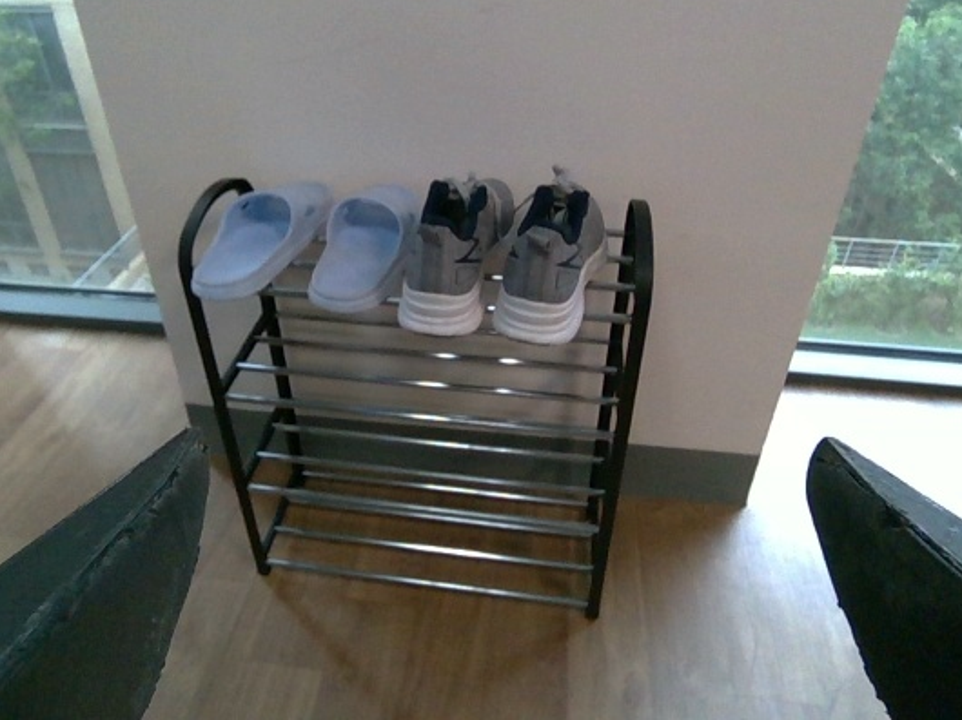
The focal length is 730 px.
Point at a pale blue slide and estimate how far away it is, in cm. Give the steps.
Pixel: (271, 225)
Opposite edges: (202, 297), (310, 181)
Apparent size = √((310 - 202)² + (297 - 181)²) = 158 px
Physical size ≈ 16.6 cm
Depth = focal length × physical size / apparent size = 730 × 16.6 / 158 = 76.7 cm
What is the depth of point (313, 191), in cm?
77.5
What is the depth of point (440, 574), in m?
1.039
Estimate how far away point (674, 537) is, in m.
1.052
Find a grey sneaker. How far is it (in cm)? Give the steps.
Pixel: (469, 216)
Opposite edges: (428, 333), (477, 181)
Apparent size = √((477 - 428)² + (333 - 181)²) = 160 px
Physical size ≈ 15.6 cm
Depth = focal length × physical size / apparent size = 730 × 15.6 / 160 = 71.2 cm
